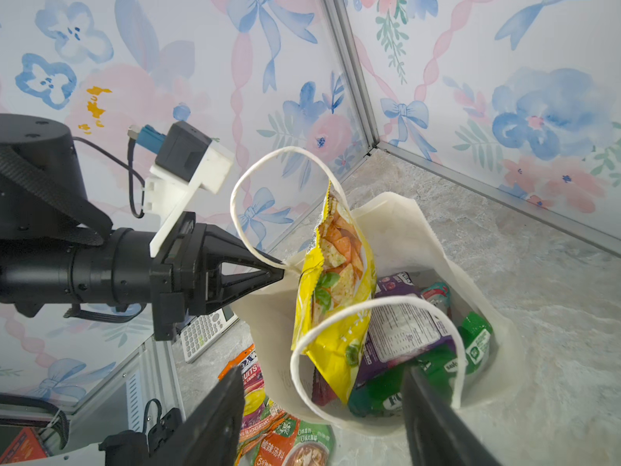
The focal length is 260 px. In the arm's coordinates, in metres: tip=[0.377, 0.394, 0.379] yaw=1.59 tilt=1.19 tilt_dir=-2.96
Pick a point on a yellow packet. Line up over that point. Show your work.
Yellow packet: at (339, 274)
Where the gripper would land: (424, 444)
Gap right in the picture ≈ -0.017 m
Gap up in the picture ≈ 0.085 m
Picture right, in the arm's axes = (cos(yaw), sin(yaw)) = (cos(1.59), sin(1.59)) = (-0.019, 1.000)
Picture up, in the arm's axes = (-sin(yaw), cos(yaw)) = (-1.000, -0.019)
Move = gap right · picture right + gap up · picture up = -0.017 · (-0.019, 1.000) + 0.085 · (-1.000, -0.019) = (-0.085, -0.019) m
New position = tip + move = (0.377, 0.394) + (-0.085, -0.019) = (0.292, 0.375) m
Length of the move = √((-0.085)² + (-0.019)²) = 0.087 m
Lined up before the move (within 0.02 m)? 0.087 ≥ 0.02, so no
